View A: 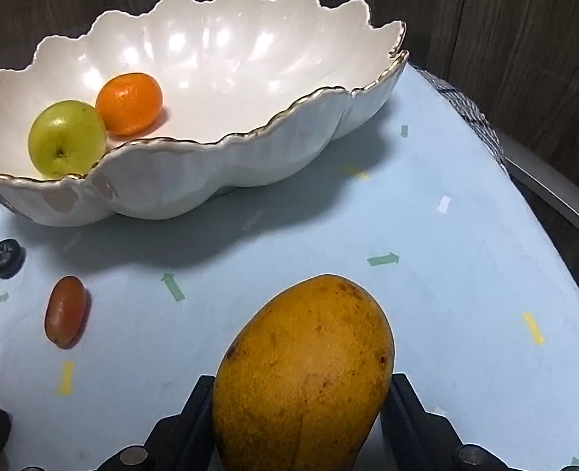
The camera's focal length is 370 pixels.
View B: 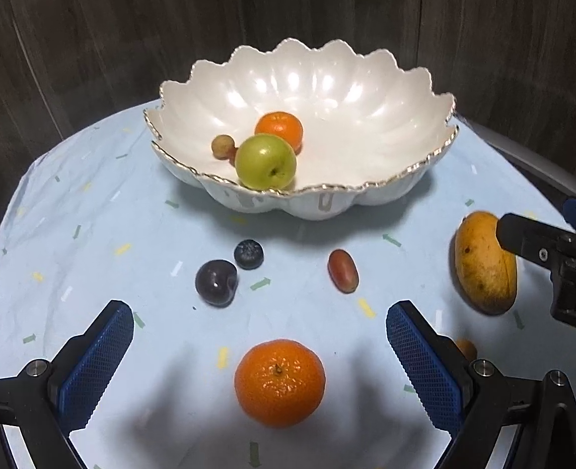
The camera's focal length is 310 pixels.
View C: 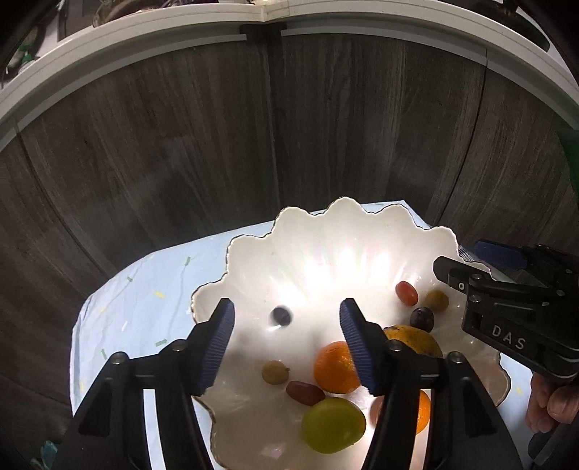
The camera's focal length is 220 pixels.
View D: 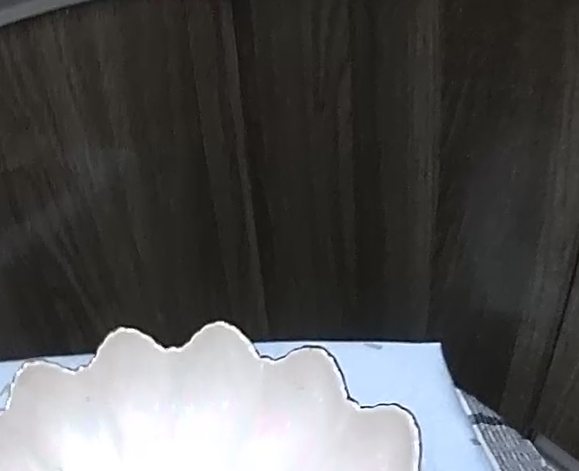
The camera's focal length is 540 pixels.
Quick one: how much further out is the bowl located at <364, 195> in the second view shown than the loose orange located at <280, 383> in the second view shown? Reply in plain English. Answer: That's about 5.9 cm.
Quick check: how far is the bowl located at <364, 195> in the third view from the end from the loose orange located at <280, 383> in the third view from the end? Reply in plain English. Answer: That's roughly 12.2 cm.
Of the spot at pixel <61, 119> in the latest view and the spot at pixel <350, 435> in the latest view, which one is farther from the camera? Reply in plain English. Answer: The farther one is the spot at pixel <61, 119> in the latest view.
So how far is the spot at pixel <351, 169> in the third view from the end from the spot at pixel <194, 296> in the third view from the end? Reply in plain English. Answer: It comes to 17.1 cm.
